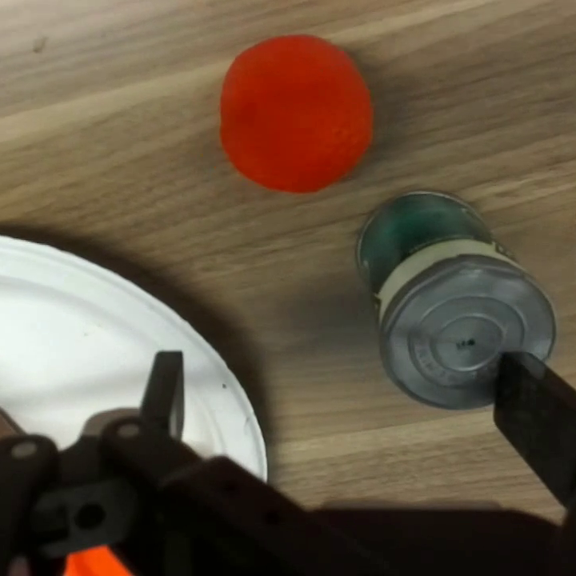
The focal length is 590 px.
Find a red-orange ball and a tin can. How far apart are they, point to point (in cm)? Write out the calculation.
Red-orange ball: at (298, 118), depth ≈ 15.2 cm
Tin can: at (465, 306), depth ≈ 15.1 cm
Difference in the image plane ≈ 6.5 cm
Depth difference = 15.2 − 15.1 = 0.1 cm
Distance = √(difference in the image plane² + depth difference²) = √(6.5² + 0.1²) = 6.5 cm
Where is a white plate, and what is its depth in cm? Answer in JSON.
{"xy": [42, 333], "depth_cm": 24.1}
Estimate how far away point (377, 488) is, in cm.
26.6
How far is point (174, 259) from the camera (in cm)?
22.3
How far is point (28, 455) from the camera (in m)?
0.10
